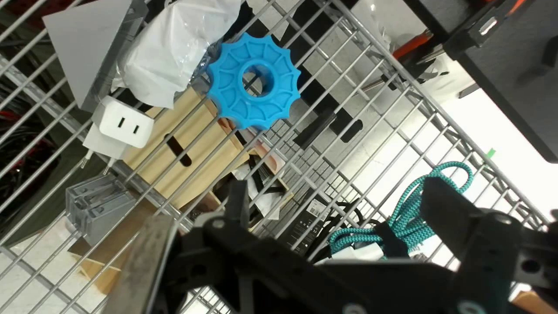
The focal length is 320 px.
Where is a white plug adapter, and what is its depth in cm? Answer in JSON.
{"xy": [126, 124], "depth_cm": 26.2}
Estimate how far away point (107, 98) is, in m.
0.260
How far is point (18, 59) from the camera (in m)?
0.280
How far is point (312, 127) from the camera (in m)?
0.329
